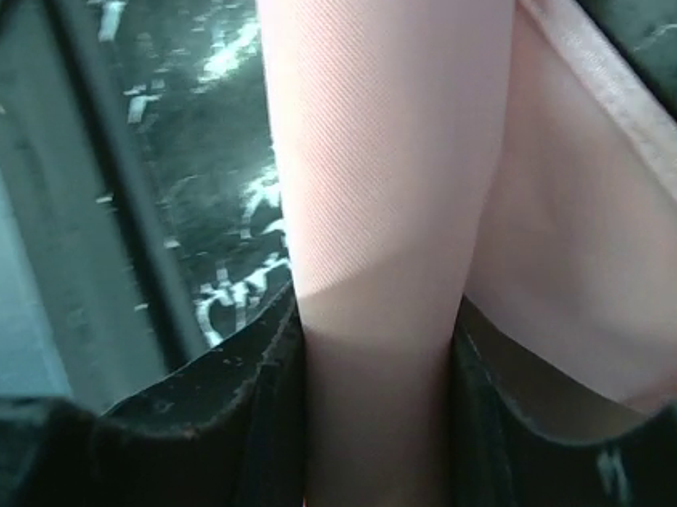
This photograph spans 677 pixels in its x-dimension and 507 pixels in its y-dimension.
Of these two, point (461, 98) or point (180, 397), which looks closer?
point (180, 397)

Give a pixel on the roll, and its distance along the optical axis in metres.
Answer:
(377, 108), 0.098 metres

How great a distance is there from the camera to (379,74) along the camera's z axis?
0.097m

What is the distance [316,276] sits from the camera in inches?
4.26

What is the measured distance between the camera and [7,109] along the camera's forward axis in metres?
0.328

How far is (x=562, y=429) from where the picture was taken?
0.064 m

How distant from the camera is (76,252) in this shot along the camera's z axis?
1.015ft

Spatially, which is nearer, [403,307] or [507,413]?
[507,413]

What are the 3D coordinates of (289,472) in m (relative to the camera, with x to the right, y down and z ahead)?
(-0.007, 0.033, 0.098)

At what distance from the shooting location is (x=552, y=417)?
7.0 cm

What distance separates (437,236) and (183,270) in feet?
0.519

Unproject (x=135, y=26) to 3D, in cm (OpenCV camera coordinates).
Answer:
(-7.4, -8.3, 22.8)

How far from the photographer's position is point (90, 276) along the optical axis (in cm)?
30.4

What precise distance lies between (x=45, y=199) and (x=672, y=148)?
0.298 m

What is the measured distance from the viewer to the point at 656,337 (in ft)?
0.359

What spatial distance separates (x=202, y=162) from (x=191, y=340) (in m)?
0.077

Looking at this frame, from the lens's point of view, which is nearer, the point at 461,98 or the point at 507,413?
the point at 507,413

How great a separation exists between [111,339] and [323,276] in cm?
22.3
